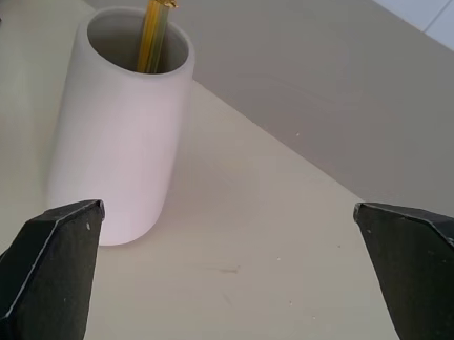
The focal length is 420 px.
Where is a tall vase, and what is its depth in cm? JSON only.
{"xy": [123, 131], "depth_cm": 21.0}
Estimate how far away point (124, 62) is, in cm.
22.7
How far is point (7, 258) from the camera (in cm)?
6.7
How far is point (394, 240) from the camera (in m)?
0.087
